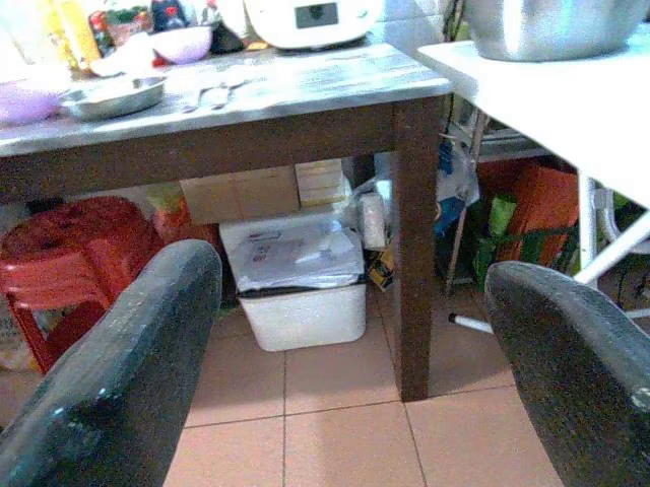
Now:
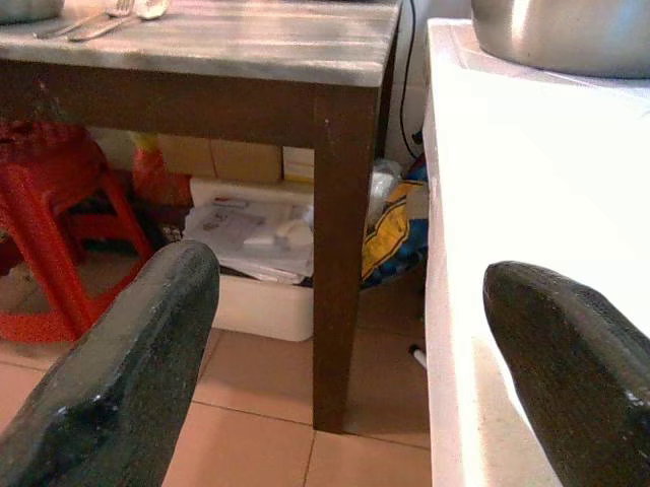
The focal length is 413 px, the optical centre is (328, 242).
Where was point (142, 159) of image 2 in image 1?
[166, 222]
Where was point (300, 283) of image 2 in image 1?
[356, 281]
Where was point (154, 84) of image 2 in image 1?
[277, 127]
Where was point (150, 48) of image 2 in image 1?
[280, 100]
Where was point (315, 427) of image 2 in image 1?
[403, 400]
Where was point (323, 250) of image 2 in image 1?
[407, 227]
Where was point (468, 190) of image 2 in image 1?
[581, 117]
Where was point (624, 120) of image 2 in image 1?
[616, 74]
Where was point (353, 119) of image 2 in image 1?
[429, 119]
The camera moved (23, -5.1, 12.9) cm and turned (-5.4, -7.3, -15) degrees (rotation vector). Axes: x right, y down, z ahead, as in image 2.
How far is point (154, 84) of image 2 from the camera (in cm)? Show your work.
Same point in image 1: (277, 127)
Lens distortion: small
Without the rotation = (277, 127) rotated by (5.4, 7.3, 15) degrees = (366, 82)
Parallax in x = 366 − 154 = 212 px
Pixels from centre = 366 − 328 = 38 px
Depth = (focal length × move right − pixels from centre × move ahead) / parallax = (413 × 23 − 38 × 12.9) / 212 = (9499 − 490.2) / 212 = 9008.8 / 212 = 42.5 cm
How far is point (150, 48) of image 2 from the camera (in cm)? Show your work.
Same point in image 1: (280, 100)
Lens distortion: small
Without the rotation = (280, 100) rotated by (5.4, 7.3, 15) degrees = (376, 54)
Parallax in x = 376 − 150 = 226 px
Pixels from centre = 376 − 328 = 48 px
Depth = (focal length × move right − pixels from centre × move ahead) / parallax = (413 × 23 − 48 × 12.9) / 226 = (9499 − 619.2) / 226 = 8879.8 / 226 = 39.3 cm
